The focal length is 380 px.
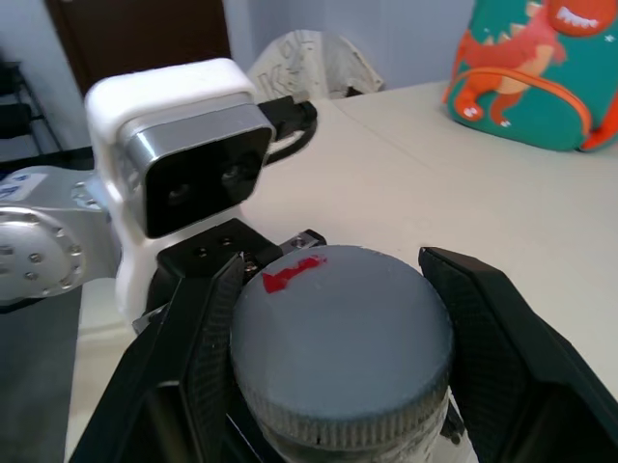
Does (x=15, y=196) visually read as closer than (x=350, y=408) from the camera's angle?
No

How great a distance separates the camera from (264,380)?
0.233 feet

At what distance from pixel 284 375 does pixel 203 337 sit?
0.017 m

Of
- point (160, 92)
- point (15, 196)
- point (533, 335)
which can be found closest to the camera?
point (533, 335)

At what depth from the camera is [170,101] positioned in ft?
0.336

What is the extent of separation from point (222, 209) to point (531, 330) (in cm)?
10.5

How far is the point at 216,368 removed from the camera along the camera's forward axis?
0.239 feet

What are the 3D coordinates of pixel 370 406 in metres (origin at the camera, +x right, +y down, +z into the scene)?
(0.011, 0.030, 0.065)

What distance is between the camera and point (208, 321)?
0.070m

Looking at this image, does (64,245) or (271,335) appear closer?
(271,335)

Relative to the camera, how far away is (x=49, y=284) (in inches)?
7.32

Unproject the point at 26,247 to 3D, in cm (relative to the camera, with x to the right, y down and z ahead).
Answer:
(-12.7, 0.7, 17.2)

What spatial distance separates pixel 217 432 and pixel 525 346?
0.057 metres

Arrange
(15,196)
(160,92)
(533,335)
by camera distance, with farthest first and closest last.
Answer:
(15,196) > (160,92) > (533,335)

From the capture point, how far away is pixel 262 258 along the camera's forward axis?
137 mm

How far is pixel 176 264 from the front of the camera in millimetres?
129

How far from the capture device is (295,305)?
82mm

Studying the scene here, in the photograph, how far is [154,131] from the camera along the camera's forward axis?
9.8 centimetres

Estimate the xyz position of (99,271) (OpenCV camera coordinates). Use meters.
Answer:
(-0.105, 0.021, 0.194)

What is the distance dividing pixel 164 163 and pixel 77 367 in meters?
0.229

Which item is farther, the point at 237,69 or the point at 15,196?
the point at 15,196
